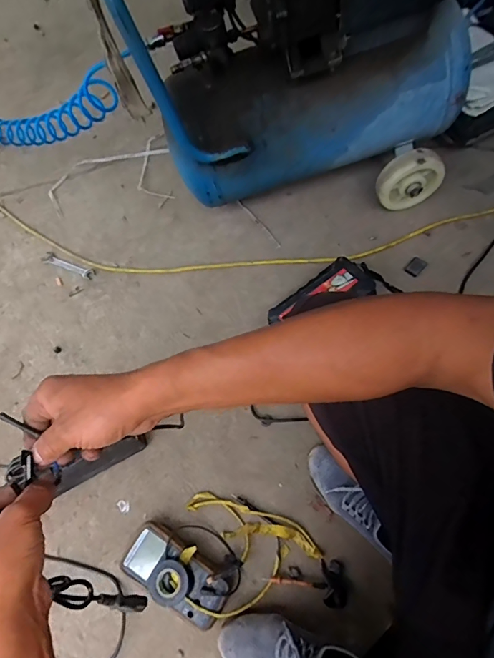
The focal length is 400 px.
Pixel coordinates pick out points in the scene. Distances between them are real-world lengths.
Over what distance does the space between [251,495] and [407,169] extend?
25.68 inches

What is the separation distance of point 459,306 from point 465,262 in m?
0.528

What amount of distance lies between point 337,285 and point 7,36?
4.179ft

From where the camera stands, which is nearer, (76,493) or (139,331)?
(76,493)

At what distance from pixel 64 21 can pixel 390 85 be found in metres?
1.055

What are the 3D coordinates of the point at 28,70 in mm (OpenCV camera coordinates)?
(-627, -742, 1153)

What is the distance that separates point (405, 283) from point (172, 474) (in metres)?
0.575

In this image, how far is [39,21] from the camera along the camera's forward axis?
1.202 meters

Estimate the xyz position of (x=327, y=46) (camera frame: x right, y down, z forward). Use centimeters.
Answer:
(12.5, -43.9, 62.6)

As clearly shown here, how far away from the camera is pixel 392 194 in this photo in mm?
795

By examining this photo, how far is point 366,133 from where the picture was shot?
2.380ft

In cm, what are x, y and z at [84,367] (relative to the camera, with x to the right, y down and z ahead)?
(-33.4, 8.0, 82.6)

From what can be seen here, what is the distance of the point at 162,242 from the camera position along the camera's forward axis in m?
0.925

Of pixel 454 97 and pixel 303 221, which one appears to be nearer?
pixel 454 97

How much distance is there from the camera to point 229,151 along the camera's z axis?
71.7 cm

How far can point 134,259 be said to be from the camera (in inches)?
36.09

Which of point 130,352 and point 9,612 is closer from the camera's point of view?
point 9,612

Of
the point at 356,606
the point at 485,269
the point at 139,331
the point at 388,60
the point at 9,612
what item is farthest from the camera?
the point at 139,331

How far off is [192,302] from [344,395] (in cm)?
58.1

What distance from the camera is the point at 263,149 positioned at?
28.75 inches

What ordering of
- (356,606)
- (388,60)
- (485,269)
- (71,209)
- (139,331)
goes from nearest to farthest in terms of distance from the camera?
(356,606)
(388,60)
(485,269)
(139,331)
(71,209)

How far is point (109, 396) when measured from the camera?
0.317 m

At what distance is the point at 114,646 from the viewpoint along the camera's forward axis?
24.72 inches
